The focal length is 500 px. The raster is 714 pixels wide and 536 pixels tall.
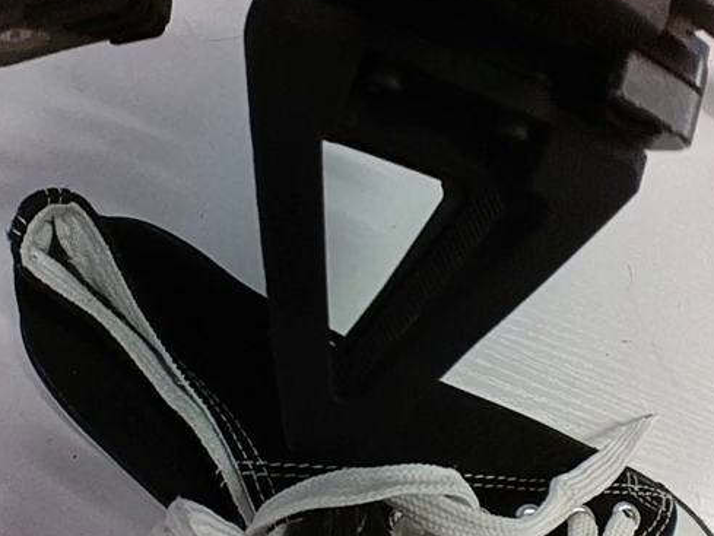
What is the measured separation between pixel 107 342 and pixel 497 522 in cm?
10.1

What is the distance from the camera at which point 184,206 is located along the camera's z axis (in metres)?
0.179

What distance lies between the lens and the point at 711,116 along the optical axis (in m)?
0.295

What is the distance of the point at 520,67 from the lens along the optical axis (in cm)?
6.4

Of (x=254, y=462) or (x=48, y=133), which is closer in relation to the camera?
(x=254, y=462)

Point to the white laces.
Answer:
(361, 489)

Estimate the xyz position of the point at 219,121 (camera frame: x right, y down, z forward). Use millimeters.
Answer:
(-58, -62, 200)

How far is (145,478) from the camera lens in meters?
0.110

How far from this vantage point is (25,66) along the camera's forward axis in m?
0.196

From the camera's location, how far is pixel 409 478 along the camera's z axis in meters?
0.091

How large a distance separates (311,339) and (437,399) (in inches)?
2.19

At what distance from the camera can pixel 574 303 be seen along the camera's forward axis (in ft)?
0.635

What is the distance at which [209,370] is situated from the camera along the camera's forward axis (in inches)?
4.53

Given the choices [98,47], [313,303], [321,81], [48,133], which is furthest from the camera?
[98,47]

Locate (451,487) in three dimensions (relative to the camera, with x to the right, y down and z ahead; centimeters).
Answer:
(1.9, 4.4, 9.1)

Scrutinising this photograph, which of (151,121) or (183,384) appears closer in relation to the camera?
(183,384)

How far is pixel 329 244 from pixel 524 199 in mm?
114

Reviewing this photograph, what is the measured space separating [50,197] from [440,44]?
0.282 feet
